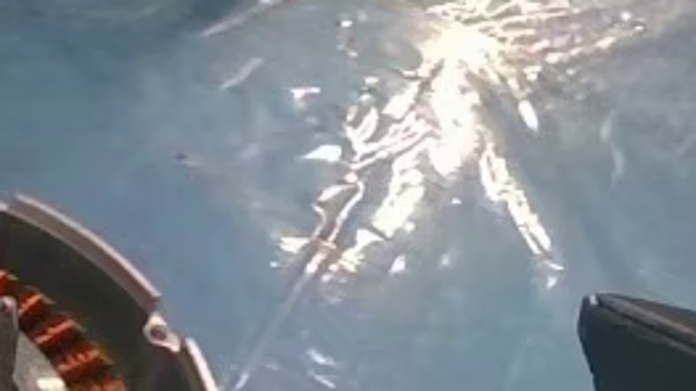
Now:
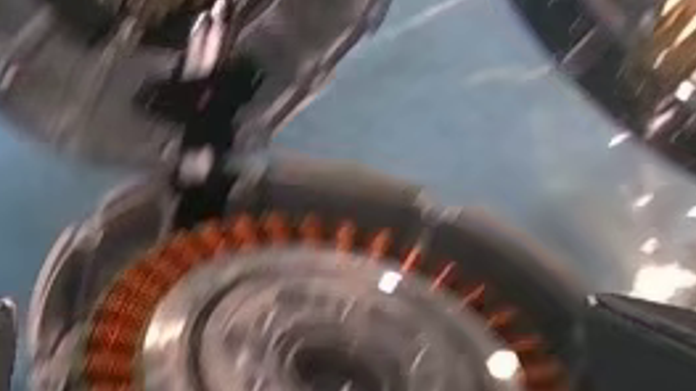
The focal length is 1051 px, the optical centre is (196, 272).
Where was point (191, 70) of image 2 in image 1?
out of view
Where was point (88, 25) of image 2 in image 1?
out of view
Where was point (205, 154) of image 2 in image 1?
out of view
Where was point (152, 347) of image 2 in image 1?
out of view
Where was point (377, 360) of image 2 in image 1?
out of view
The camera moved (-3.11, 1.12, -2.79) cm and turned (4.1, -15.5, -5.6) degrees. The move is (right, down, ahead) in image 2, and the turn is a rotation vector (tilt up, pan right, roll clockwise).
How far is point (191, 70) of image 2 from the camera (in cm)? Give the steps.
Same point in image 1: out of view, so can't triangulate
Depth ≈ 17.4 cm
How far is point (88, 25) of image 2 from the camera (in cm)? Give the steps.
Same point in image 1: out of view, so can't triangulate
Depth ≈ 16.5 cm
